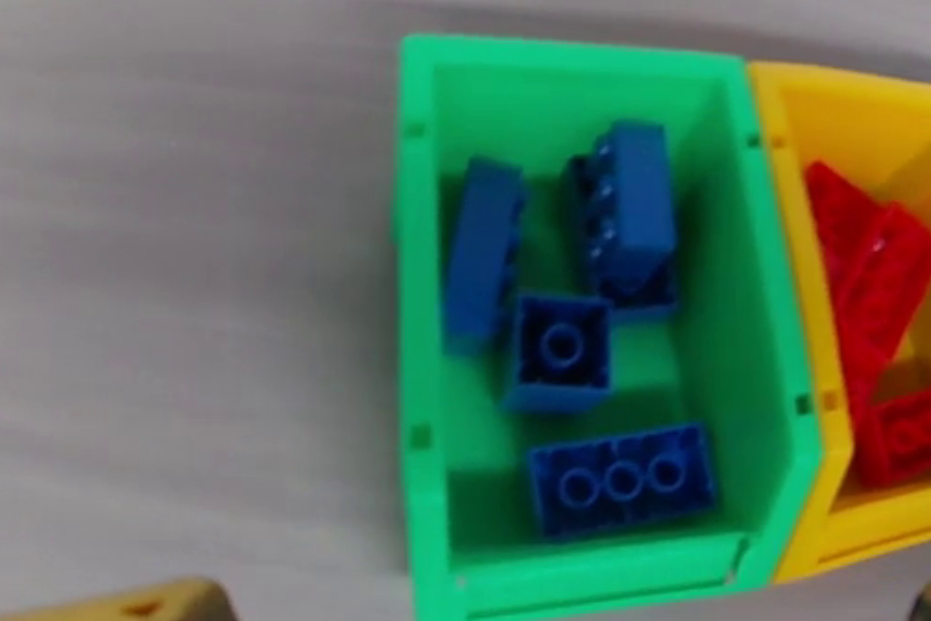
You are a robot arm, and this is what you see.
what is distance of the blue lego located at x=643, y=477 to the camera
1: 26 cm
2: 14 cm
1
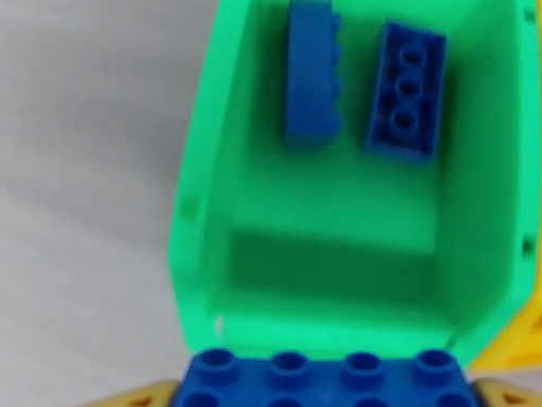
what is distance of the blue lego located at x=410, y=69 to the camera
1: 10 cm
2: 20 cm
2
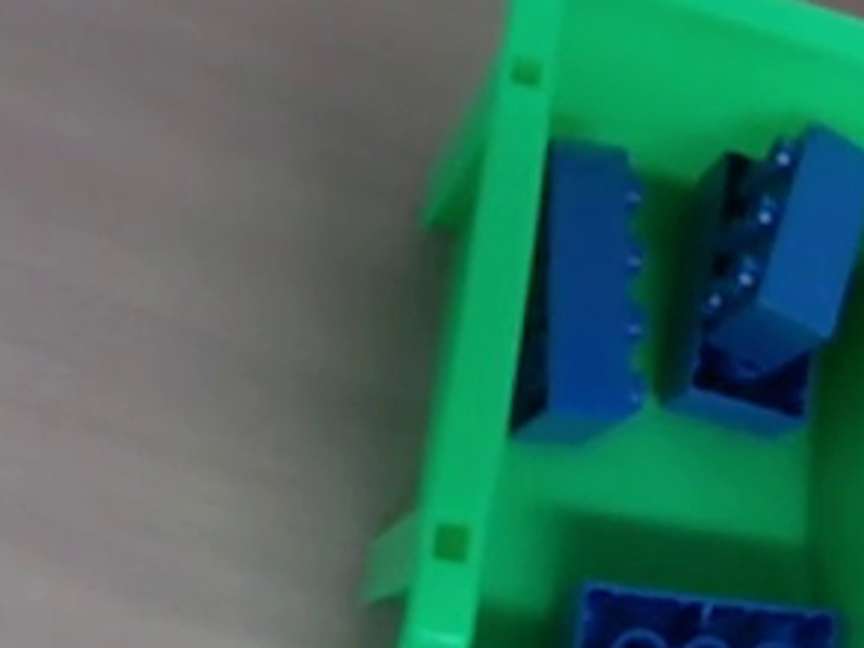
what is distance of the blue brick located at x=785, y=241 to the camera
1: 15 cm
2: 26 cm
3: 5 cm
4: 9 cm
2
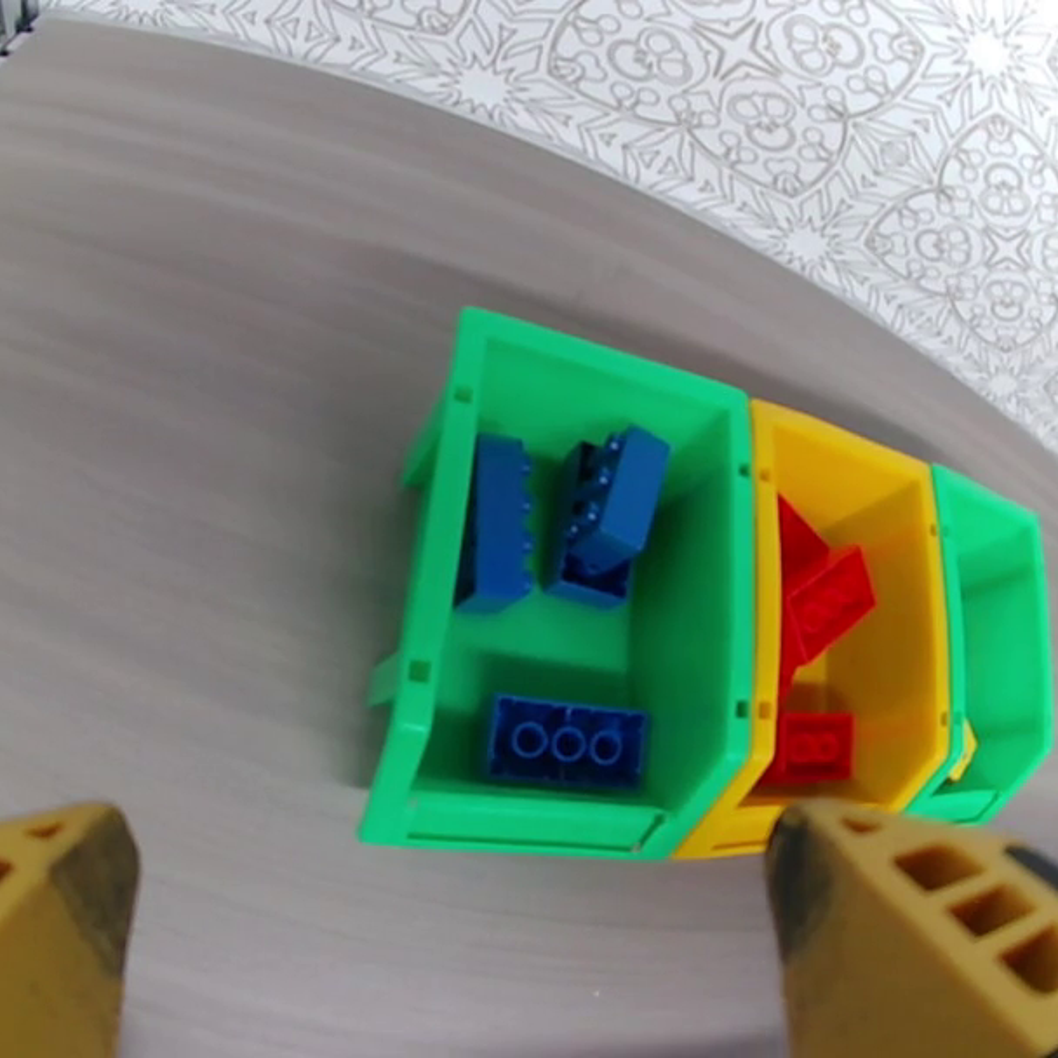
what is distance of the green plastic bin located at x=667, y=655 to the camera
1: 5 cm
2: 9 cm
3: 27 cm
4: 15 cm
3
